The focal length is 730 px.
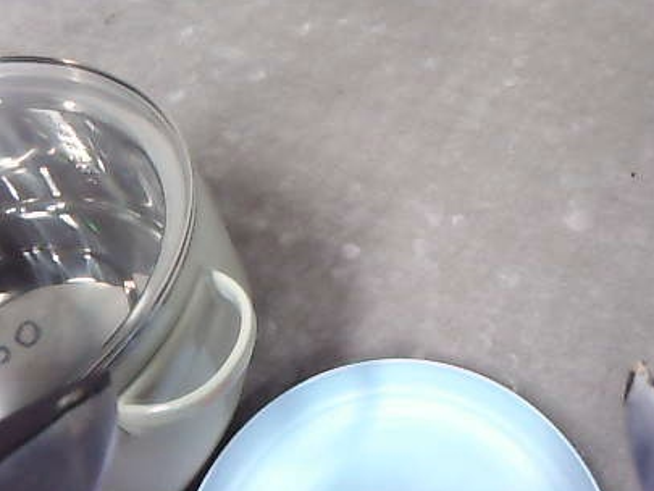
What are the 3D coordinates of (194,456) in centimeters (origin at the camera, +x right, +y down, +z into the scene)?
(-6.2, 9.9, 34.5)

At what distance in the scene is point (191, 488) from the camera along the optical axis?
381 millimetres

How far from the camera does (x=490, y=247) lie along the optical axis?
450mm

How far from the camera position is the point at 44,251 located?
0.444 meters

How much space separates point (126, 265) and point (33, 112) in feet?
0.323

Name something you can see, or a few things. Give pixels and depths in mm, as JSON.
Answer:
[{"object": "plate", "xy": [393, 464], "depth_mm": 375}]

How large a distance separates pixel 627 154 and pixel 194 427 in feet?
1.101

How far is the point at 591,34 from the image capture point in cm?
56.1

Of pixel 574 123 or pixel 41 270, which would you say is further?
pixel 574 123

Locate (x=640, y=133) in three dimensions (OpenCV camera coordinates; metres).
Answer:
(0.216, -0.078, 0.492)

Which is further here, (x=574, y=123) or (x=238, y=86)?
(x=238, y=86)

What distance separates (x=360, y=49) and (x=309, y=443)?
0.332 metres

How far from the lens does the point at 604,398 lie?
0.382 meters

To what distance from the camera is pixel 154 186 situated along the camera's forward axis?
37.1 centimetres

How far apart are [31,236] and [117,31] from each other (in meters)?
0.263

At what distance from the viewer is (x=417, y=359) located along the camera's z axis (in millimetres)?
410

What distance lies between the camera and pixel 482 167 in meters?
0.491

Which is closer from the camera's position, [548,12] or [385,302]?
[385,302]
